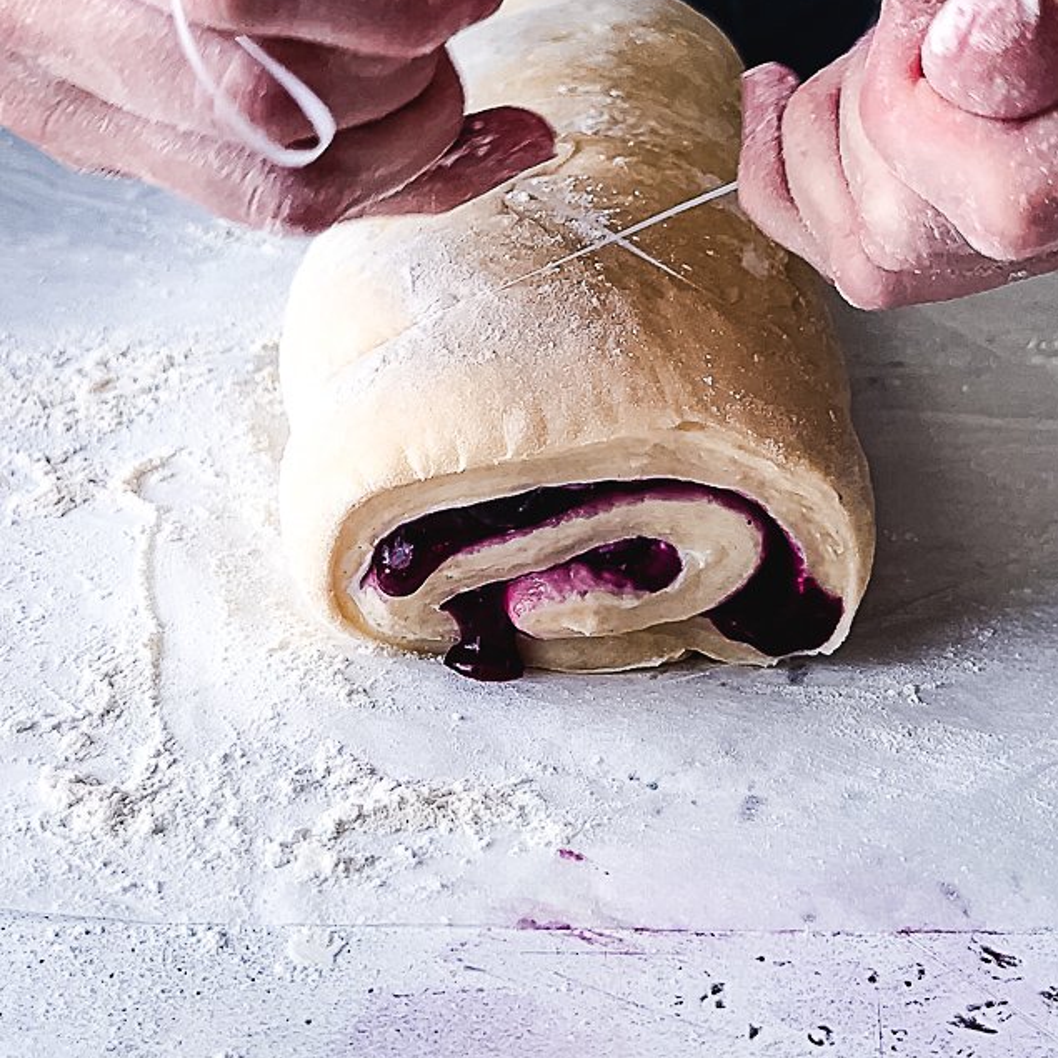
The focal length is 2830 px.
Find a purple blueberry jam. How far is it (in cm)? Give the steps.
Pixel: (615, 568)
Endpoints: (375, 557), (837, 595)
Span in the image = sqrt((837 - 375)^2 + (595 - 557)^2) = 464 px
True span ≈ 10.4 cm
Distance from the camera = focal length * true span / span in the image = 2830 * 10.4 / 464 = 63.4 cm
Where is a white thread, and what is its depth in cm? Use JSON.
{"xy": [250, 47], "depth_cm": 51.9}
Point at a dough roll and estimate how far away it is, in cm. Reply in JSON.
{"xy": [575, 385], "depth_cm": 61.8}
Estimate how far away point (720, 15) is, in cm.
75.7
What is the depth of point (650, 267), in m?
0.647
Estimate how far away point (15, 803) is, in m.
0.601
